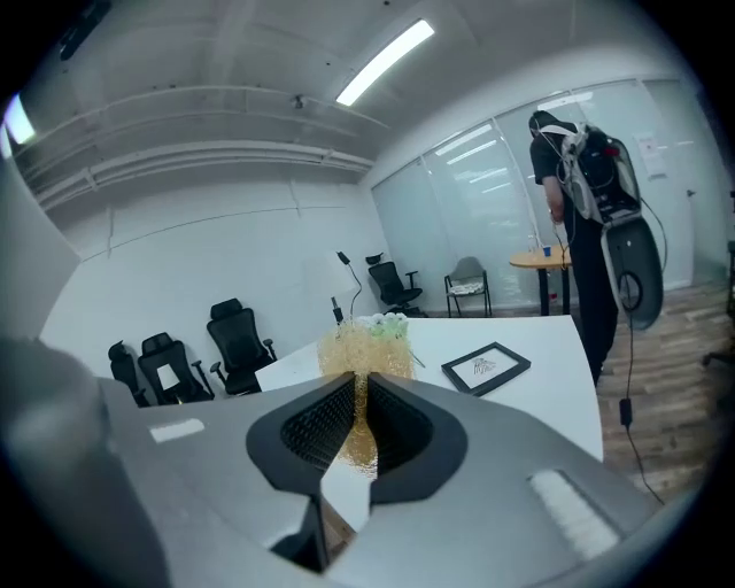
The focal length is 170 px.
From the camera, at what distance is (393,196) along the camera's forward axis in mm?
2656

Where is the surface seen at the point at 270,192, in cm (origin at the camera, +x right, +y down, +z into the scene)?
(-129.7, -131.3, 201.7)

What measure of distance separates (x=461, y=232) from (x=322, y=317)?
2.172 metres

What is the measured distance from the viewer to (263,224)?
1941 millimetres

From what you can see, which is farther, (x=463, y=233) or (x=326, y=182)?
(x=326, y=182)

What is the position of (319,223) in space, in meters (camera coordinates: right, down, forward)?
(-0.686, -0.977, 2.457)

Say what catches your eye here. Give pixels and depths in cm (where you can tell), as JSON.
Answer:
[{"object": "person", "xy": [586, 231]}, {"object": "sponge", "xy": [365, 360], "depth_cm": 11.4}]

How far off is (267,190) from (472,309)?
3214 millimetres

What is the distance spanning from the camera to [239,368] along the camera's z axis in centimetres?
143.0

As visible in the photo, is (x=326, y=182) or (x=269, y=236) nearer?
(x=269, y=236)

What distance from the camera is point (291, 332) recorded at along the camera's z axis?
6.622ft

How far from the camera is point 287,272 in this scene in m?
2.086

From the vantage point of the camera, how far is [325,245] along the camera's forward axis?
247.4 centimetres

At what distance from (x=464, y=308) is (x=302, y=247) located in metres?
2.368

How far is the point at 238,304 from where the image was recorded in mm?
1600

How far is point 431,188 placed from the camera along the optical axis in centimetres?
215.7

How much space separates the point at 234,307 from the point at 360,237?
2.117 meters

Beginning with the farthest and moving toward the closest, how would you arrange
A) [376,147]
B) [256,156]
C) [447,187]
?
1. [376,147]
2. [447,187]
3. [256,156]
